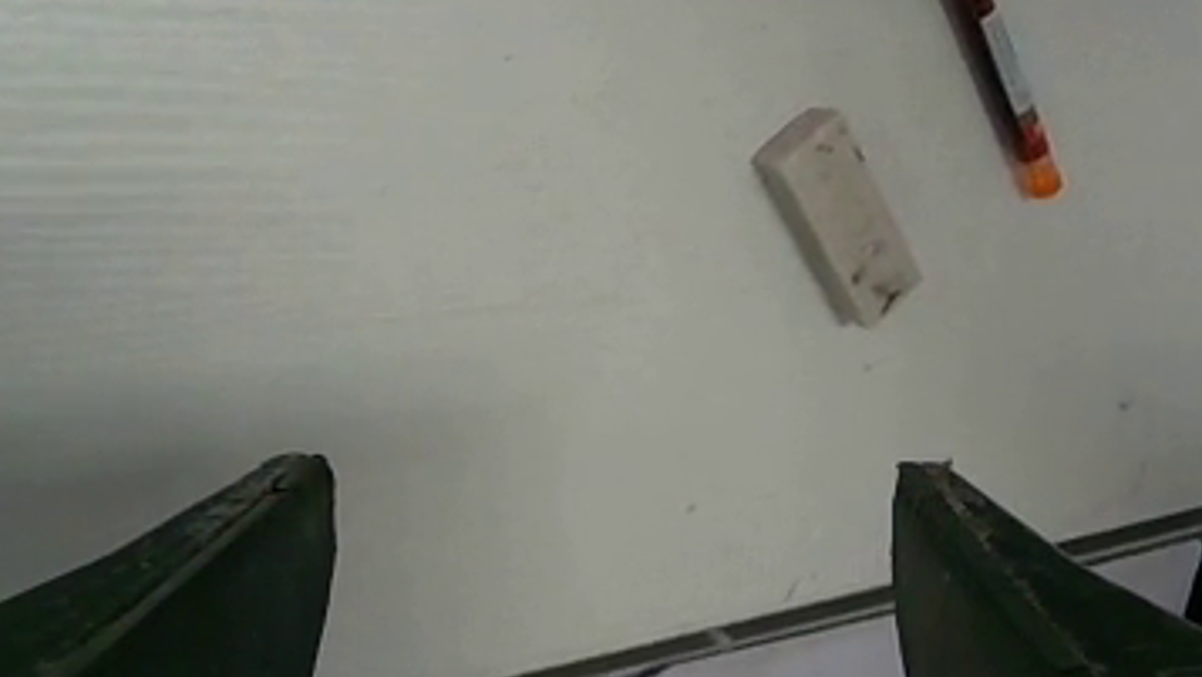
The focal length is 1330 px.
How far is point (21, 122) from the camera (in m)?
0.23
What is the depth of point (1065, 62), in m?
0.35
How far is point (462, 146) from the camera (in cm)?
27.0
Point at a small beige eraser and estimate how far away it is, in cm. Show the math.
Location: (809, 166)
Endpoints: (799, 240), (879, 197)
Size in pixels = sqrt((879 - 799)^2 + (240 - 197)^2) = 91 px
Physical size: about 2.2 cm
Depth = focal length * physical size / size in pixels = 1330 * 2.2 / 91 = 32.2 cm
